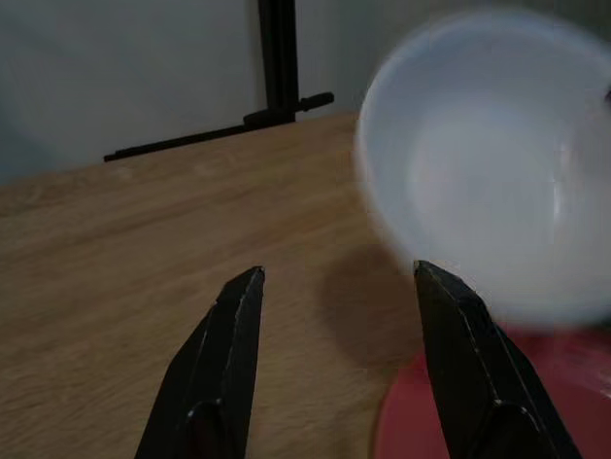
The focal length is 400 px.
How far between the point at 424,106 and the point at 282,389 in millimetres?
185

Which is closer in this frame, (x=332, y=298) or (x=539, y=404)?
(x=539, y=404)

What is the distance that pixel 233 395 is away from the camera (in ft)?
0.23

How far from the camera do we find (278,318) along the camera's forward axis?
0.943 feet

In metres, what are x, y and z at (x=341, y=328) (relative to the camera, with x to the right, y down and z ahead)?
(0.025, 0.070, 0.281)

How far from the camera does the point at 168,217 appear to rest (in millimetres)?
386

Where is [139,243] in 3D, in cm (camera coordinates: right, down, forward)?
(-15.0, 1.3, 35.5)

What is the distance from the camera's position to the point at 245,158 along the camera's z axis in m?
0.48

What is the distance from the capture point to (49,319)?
0.29 meters

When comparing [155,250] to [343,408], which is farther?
[155,250]

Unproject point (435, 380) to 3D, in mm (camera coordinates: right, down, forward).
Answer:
(29, 34, 89)

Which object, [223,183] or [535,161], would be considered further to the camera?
[223,183]

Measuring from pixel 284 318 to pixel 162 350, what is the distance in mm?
85

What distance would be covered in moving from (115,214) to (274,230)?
162 mm

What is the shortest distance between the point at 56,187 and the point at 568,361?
1.605 feet

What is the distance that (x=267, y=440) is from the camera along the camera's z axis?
0.22 meters

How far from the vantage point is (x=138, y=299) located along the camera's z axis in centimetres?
30.3

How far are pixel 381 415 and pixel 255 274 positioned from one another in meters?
0.16

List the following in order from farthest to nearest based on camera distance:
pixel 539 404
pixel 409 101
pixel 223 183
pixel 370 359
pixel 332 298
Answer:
pixel 223 183 > pixel 332 298 > pixel 370 359 > pixel 409 101 > pixel 539 404

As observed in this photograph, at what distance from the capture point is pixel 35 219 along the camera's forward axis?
1.256 feet

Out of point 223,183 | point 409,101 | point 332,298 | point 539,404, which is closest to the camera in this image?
point 539,404

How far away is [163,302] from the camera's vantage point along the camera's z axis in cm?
30.0

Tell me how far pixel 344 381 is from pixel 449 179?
138 mm
